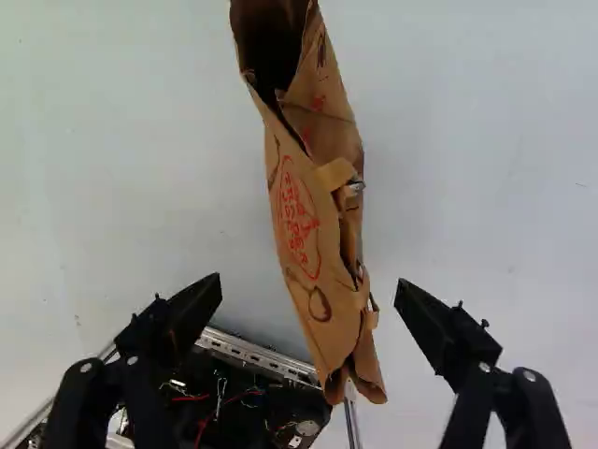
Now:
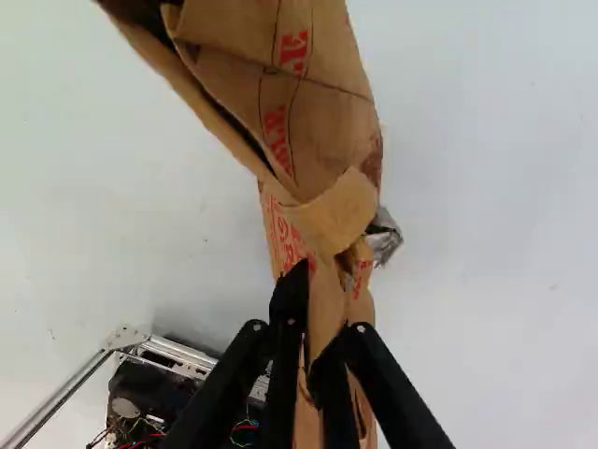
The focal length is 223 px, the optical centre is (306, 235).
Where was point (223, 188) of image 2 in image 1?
[239, 189]
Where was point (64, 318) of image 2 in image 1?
[90, 303]
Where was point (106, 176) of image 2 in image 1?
[141, 178]
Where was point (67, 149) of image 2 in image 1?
[109, 156]
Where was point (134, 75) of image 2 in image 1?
[170, 99]
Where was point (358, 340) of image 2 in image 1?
on the gripper
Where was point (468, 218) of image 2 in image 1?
[435, 213]
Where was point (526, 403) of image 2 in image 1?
hidden
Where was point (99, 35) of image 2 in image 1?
[142, 66]
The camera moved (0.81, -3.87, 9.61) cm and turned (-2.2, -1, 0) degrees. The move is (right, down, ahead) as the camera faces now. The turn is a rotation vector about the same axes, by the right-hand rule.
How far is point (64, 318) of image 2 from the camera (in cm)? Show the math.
Match in image 1: (90, 303)
Lens distortion: too large to triangulate
Depth by eye ≈ 54.3 cm
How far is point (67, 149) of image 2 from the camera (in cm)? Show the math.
Match in image 1: (109, 156)
Lens distortion: too large to triangulate
Depth by eye ≈ 40.5 cm
